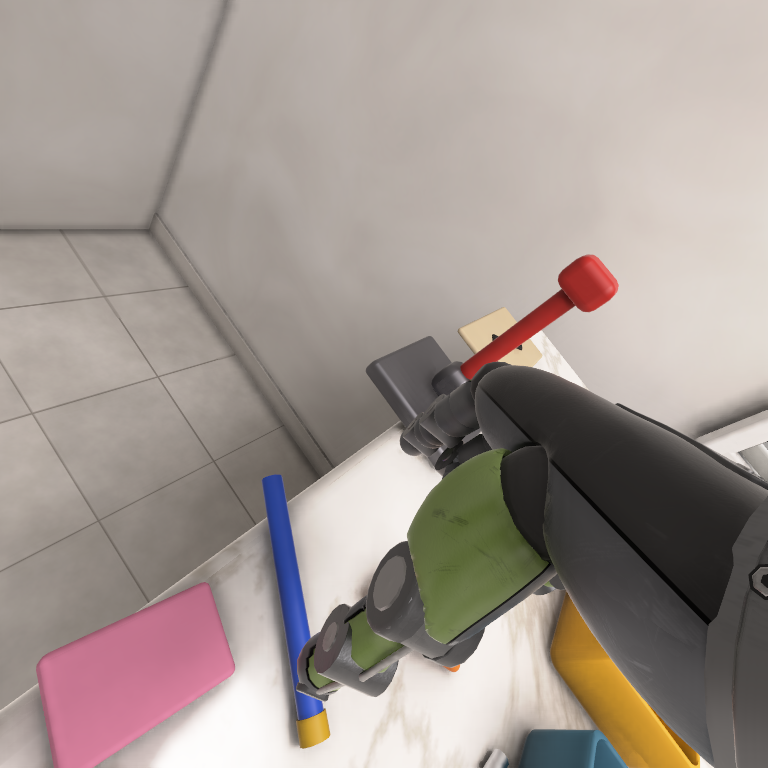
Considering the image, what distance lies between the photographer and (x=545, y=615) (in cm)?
33.4

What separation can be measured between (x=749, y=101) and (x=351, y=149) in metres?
0.709

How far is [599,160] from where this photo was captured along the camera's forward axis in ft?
2.265

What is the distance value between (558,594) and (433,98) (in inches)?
34.57

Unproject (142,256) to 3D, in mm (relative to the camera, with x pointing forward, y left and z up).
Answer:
(1374, 820, 433)

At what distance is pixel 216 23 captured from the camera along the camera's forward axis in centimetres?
102.3

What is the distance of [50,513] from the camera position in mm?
875

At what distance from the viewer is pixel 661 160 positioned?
25.47 inches

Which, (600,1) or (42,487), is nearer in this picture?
(600,1)

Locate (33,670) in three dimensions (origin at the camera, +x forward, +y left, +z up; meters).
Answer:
(0.744, 0.644, -0.526)

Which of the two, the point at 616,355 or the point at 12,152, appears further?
the point at 12,152

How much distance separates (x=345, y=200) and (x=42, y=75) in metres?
0.709

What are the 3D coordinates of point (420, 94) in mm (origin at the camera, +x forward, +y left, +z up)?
(816, -74, 583)

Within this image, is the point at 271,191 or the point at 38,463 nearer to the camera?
the point at 38,463

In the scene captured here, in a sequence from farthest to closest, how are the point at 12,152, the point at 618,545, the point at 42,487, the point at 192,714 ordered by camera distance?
the point at 12,152 → the point at 42,487 → the point at 192,714 → the point at 618,545

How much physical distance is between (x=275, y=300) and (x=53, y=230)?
70.5 centimetres

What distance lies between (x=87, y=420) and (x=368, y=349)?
72.7 cm

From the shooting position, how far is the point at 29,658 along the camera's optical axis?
749 millimetres

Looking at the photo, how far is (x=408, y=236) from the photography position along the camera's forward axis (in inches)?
36.35

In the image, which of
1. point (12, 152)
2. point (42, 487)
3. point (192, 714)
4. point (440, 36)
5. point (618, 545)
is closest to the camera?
point (618, 545)

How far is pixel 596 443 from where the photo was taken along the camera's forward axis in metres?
0.076

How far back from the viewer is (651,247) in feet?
2.255

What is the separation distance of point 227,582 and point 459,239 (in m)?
0.810
